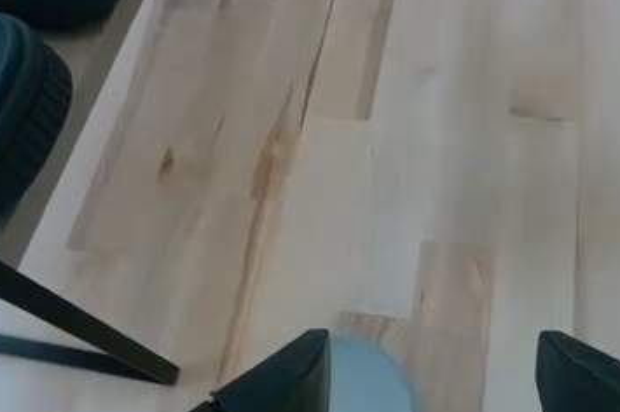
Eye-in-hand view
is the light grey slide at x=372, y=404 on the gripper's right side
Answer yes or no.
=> No.
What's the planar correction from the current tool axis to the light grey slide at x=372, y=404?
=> 1.6 cm left; 10.4 cm down.
